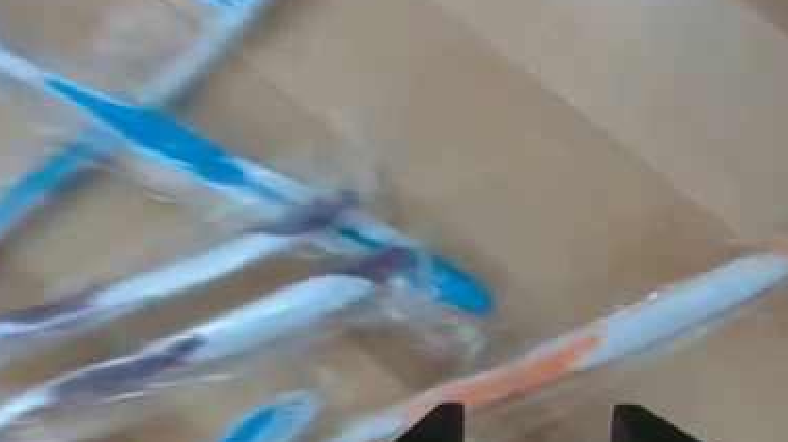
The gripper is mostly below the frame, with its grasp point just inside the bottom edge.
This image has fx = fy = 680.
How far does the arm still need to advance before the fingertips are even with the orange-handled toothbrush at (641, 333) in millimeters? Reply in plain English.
68 millimetres more.
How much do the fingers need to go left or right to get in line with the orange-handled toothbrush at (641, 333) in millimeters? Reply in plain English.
33 millimetres to the right.
